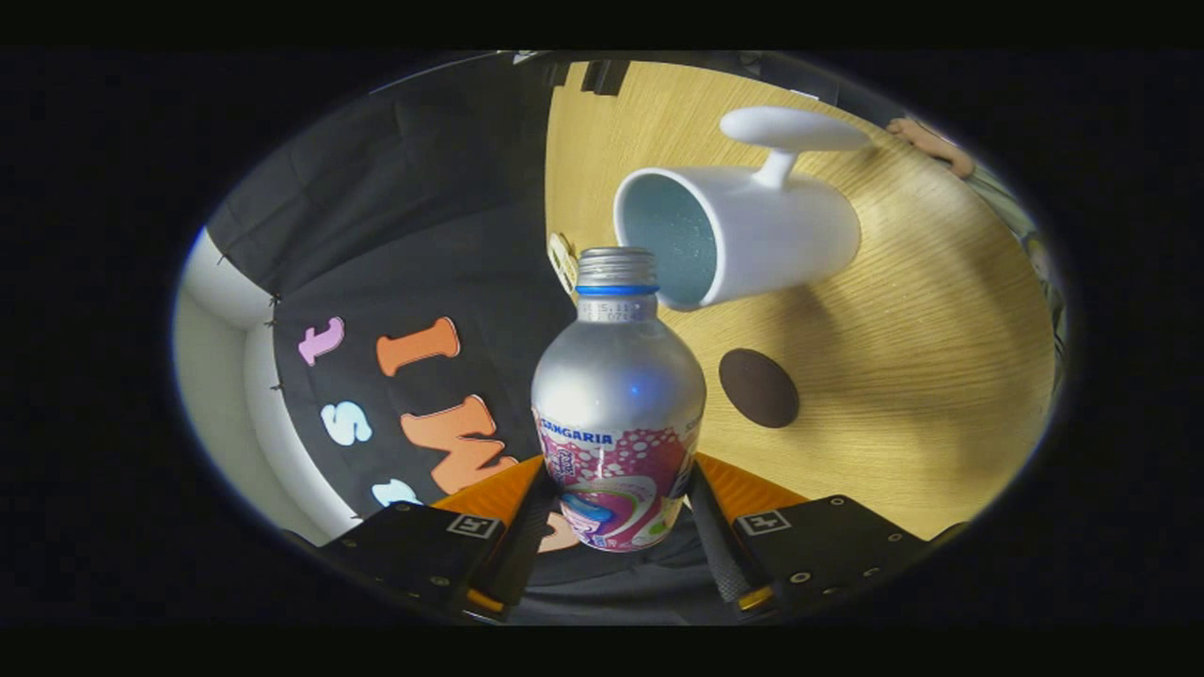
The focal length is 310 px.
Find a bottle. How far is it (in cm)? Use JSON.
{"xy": [621, 384], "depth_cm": 9.0}
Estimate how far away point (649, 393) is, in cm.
9.0
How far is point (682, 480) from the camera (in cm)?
11.3
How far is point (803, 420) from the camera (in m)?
0.170
